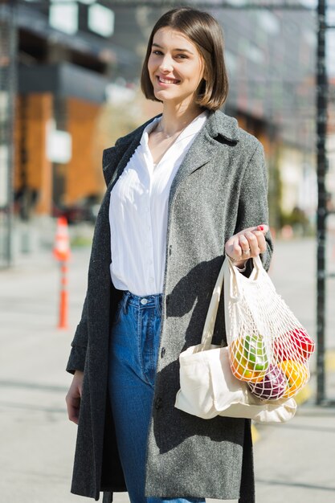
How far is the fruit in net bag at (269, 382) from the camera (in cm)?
409.4
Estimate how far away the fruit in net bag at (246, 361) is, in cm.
404.3
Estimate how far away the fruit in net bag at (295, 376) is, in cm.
417.5
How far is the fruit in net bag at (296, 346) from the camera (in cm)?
422.6
